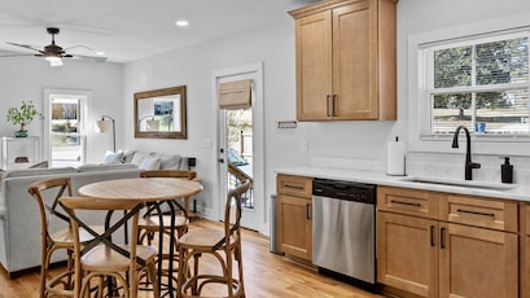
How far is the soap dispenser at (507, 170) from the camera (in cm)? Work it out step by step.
Edges: (507, 156), (507, 183)
True size ≈ 20.2 cm
Size in the image = 183 − 156 = 27 px
Focal length ≈ 420 px
Distance from the camera = focal length × true size / size in the image = 420 × 20.2 / 27 = 314.2 cm
